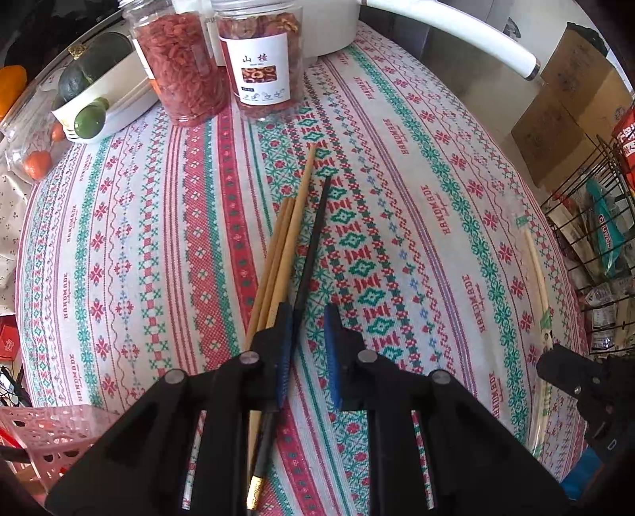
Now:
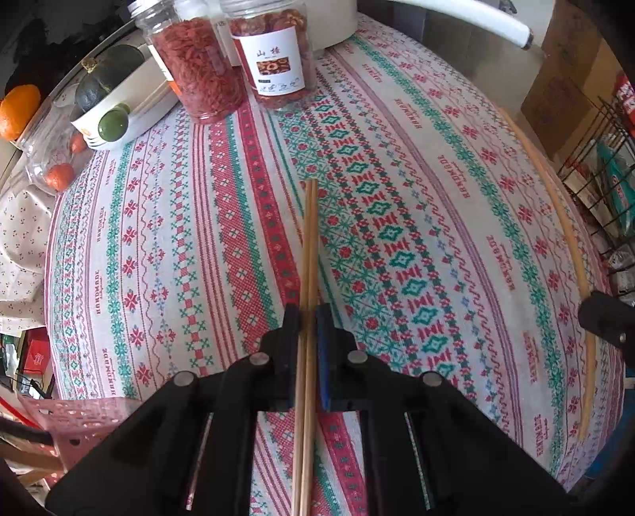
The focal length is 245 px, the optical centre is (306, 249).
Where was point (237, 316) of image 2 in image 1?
[200, 341]
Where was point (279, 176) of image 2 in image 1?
[252, 194]
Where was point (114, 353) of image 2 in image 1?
[80, 360]
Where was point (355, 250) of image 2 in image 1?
[324, 284]
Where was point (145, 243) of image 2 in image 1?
[112, 251]
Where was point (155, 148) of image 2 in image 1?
[131, 148]
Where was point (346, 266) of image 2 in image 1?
[313, 300]
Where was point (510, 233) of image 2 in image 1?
[487, 273]
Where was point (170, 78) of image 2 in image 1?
[151, 76]
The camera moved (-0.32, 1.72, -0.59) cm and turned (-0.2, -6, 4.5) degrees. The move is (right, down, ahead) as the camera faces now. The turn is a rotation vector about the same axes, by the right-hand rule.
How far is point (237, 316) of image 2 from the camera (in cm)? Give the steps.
Match in image 1: (200, 341)
Lens distortion: too large to triangulate
Depth ≈ 13.8 cm
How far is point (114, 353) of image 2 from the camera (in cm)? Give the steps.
Match in image 1: (80, 360)
Lens distortion: too large to triangulate
Depth ≈ 13.8 cm
